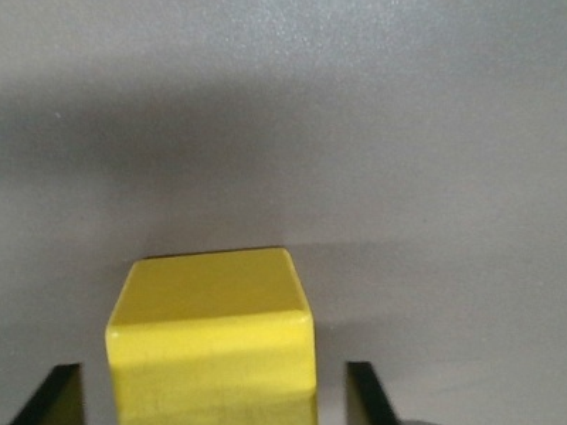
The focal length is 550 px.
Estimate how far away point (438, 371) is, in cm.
18.6
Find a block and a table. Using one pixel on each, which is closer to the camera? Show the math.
Block: pixel (213, 391), depth ~ 12.8 cm
Table: pixel (247, 10), depth ~ 15.9 cm
Compare the depths: 12.8 < 15.9
Closer to the camera: block
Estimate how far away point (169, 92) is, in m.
0.162
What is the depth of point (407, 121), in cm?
16.8
